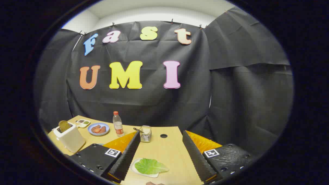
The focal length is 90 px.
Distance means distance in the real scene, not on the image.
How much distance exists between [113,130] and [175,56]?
0.985m

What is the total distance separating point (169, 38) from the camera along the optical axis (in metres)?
0.796

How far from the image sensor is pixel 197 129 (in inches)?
33.84

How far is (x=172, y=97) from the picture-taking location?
87.3 cm

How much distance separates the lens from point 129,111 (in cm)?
83.0

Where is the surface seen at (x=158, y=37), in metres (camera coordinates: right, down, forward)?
(-0.069, -0.697, 0.788)

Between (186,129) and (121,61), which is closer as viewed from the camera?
(121,61)

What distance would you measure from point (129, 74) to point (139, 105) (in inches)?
14.50

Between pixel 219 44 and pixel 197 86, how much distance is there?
565 mm

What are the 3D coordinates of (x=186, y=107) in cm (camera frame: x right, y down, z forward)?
(23.3, 18.4, 89.1)

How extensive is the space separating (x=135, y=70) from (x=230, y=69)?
87.1cm

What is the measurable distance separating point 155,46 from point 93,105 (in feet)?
3.360

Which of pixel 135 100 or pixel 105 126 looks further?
pixel 135 100

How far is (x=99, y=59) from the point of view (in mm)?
723

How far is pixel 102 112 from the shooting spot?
0.778 metres

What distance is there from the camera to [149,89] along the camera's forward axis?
0.838 m

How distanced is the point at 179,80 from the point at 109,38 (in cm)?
103.8

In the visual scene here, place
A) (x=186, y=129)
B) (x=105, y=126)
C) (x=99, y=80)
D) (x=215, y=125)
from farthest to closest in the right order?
(x=186, y=129), (x=99, y=80), (x=215, y=125), (x=105, y=126)

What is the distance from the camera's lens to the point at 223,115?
0.596 meters

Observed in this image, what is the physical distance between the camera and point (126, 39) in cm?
74.1

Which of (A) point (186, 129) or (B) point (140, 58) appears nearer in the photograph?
(B) point (140, 58)

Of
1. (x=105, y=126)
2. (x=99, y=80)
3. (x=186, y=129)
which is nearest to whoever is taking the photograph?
(x=105, y=126)

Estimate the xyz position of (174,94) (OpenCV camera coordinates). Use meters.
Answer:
(0.099, 0.025, 0.871)
